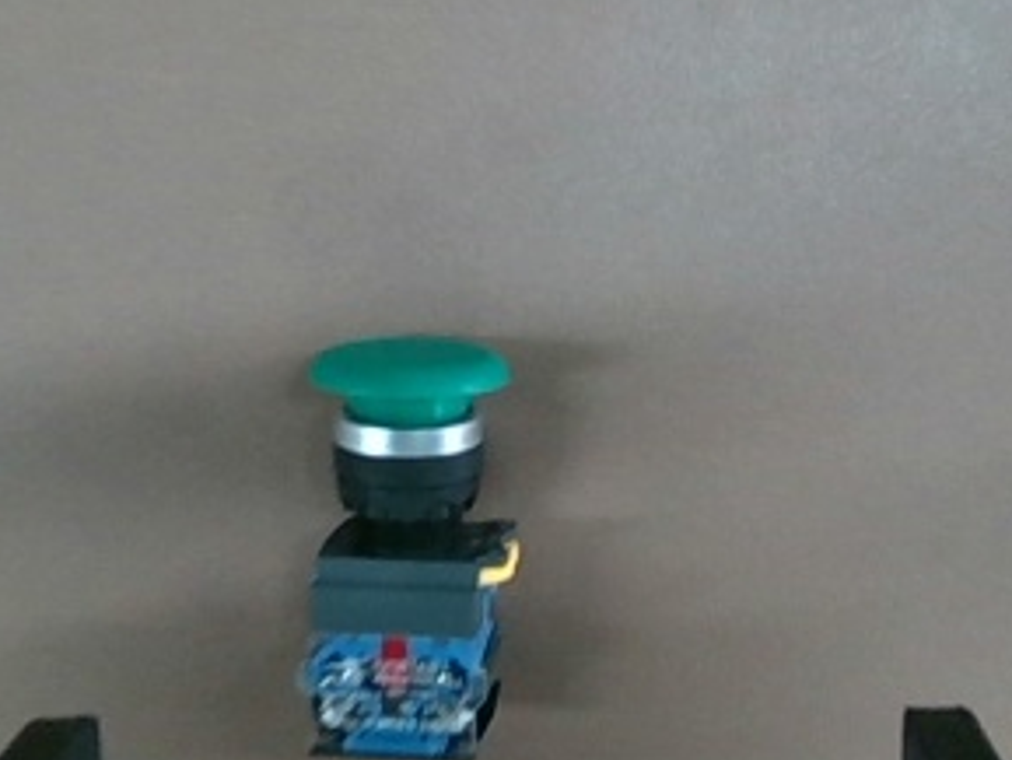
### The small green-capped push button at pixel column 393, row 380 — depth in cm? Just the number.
25.8

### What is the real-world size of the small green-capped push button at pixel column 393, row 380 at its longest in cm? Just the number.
3.7

